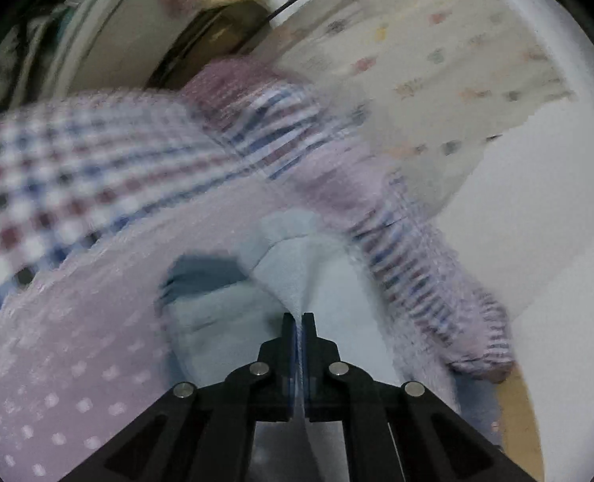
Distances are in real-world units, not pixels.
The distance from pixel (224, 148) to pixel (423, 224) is 68 centimeters.
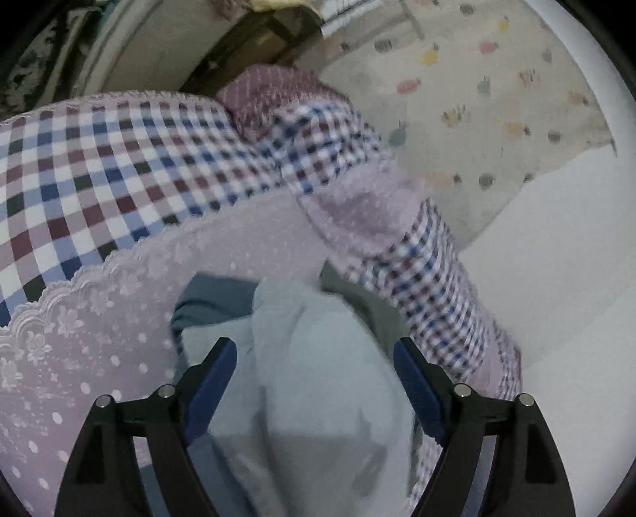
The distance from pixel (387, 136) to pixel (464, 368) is 101 centimeters.
